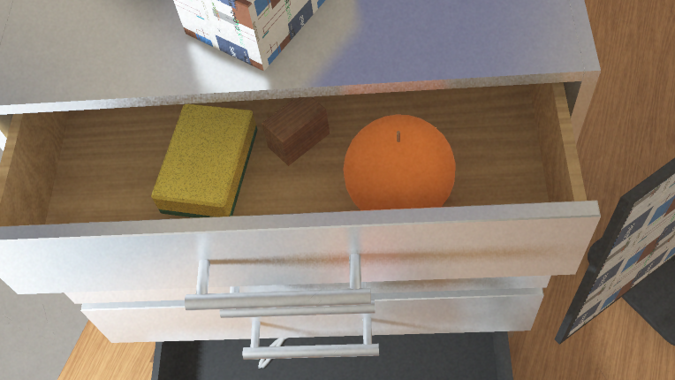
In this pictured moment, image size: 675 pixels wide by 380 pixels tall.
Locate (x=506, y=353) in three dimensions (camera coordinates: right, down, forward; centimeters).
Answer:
(19.0, 18.4, 85.8)

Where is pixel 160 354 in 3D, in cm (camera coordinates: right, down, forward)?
(-20.9, 19.4, 88.9)

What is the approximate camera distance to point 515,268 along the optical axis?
53.9 cm

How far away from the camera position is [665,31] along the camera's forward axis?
1.19 meters

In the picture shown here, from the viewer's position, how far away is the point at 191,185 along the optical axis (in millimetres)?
581

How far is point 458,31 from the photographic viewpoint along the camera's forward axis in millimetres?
546

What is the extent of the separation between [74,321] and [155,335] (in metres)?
1.18

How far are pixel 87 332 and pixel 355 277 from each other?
2.016 feet

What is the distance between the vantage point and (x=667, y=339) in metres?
0.93

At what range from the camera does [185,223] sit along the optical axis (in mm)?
496

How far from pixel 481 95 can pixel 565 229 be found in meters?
0.18

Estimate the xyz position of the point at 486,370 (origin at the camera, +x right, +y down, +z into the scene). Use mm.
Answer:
(179, 218, 919)

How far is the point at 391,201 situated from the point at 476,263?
74mm

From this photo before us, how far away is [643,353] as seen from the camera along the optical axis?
92.9cm

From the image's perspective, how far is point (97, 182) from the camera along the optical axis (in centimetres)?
62.2

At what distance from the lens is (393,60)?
537 mm
